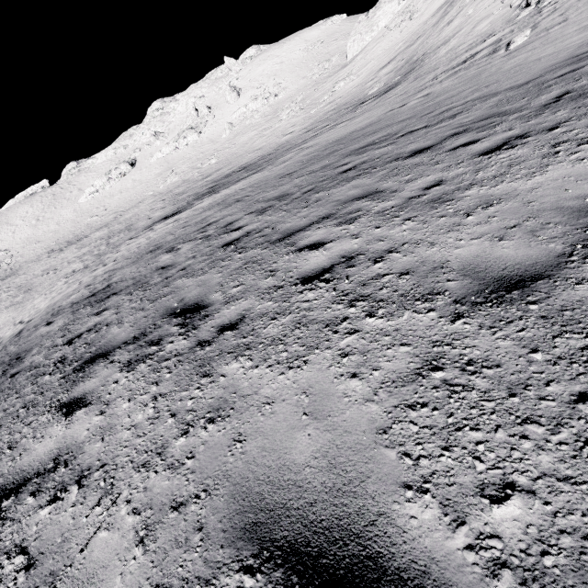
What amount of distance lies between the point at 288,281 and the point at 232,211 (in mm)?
7604

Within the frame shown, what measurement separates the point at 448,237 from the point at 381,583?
3345 mm

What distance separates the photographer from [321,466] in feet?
6.39

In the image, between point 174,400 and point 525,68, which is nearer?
point 174,400

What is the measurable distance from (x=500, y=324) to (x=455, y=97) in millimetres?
12267

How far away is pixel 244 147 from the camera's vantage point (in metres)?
42.3

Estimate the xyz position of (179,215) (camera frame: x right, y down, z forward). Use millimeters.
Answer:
(-7860, -5398, 20203)

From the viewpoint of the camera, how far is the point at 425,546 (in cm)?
143

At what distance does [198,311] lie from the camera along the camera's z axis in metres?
4.70

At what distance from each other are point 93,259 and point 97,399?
2801cm

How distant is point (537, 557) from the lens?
4.14ft

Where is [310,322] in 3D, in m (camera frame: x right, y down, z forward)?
(0.19, 0.31, 3.30)

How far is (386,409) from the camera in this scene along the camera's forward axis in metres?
2.09

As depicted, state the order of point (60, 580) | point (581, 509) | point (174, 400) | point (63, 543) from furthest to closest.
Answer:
1. point (174, 400)
2. point (63, 543)
3. point (60, 580)
4. point (581, 509)

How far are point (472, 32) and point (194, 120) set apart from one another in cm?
5202

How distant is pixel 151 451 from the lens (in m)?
2.66

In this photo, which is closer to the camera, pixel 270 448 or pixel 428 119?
pixel 270 448

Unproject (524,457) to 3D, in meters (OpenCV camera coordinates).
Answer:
(1.22, 0.87, 1.56)

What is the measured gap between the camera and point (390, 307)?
9.72 ft

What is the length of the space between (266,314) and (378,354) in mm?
1695

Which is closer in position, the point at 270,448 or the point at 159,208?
the point at 270,448

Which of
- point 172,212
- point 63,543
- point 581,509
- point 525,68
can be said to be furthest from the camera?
point 172,212

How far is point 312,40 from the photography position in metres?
53.6
